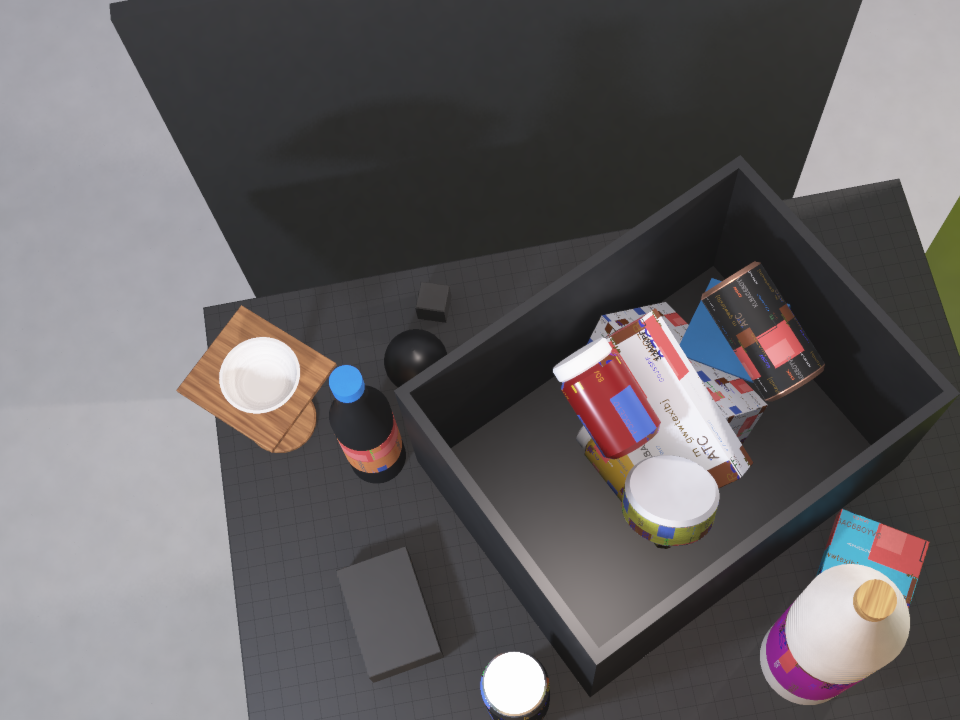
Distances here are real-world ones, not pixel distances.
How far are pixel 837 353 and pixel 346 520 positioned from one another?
527 mm

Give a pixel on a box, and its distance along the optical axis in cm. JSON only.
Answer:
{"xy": [389, 614], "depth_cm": 129.4}

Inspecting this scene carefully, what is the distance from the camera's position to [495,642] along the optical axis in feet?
4.320

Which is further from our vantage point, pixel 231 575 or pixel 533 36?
pixel 231 575

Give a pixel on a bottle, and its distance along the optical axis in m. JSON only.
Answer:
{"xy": [835, 634], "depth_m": 1.047}

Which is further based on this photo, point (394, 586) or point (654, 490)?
point (394, 586)

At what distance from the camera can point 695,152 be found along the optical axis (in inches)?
70.34

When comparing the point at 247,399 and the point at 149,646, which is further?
the point at 149,646

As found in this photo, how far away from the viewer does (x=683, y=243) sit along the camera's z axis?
4.345ft

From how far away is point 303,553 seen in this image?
1.360 metres

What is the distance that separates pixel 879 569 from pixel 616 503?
26.6 centimetres

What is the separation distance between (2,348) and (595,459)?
146.2cm

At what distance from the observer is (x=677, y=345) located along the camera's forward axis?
4.012ft

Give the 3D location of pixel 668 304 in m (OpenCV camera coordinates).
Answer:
(0.206, -0.061, 1.436)

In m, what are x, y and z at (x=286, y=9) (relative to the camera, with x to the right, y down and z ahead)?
(-0.199, -0.360, 1.352)

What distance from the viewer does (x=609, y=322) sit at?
51.73 inches

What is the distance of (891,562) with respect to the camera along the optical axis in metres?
1.295

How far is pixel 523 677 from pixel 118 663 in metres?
1.202

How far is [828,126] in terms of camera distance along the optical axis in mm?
2474
